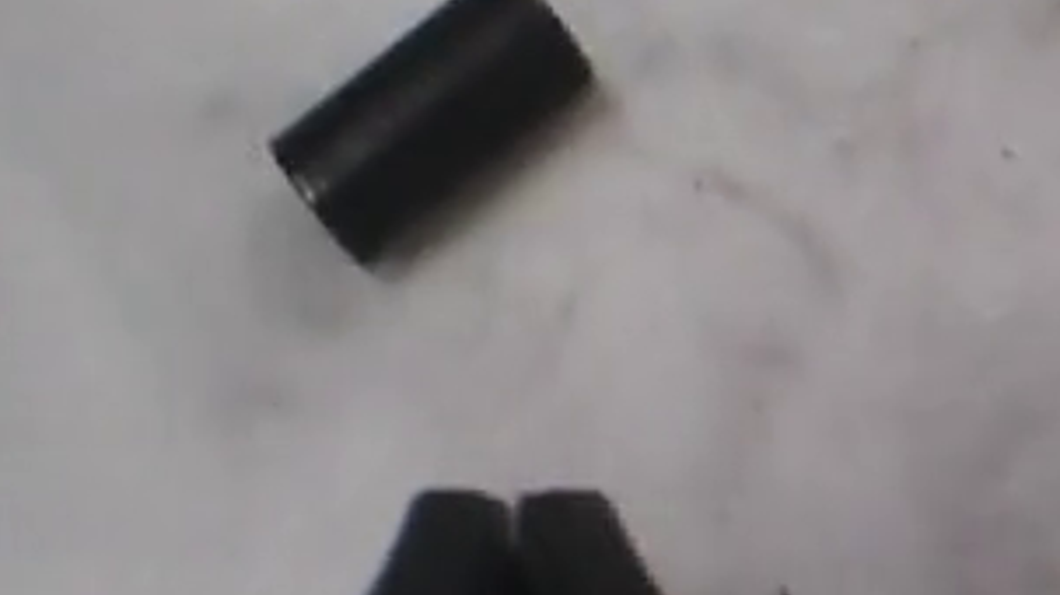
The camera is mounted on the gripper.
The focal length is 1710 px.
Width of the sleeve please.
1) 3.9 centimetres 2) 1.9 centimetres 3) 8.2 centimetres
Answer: 2)
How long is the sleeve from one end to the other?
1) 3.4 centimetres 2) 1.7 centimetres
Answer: 1)
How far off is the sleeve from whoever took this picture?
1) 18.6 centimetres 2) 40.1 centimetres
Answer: 1)
